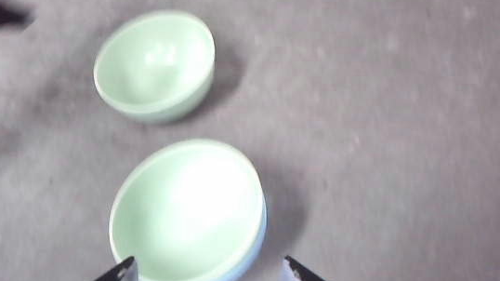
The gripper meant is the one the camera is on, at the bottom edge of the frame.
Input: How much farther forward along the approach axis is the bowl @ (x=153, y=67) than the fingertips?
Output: roughly 15.9 inches
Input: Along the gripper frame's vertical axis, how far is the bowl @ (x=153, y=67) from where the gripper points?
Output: up 0.9 inches
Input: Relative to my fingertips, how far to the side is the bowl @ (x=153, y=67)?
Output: left 2.6 inches
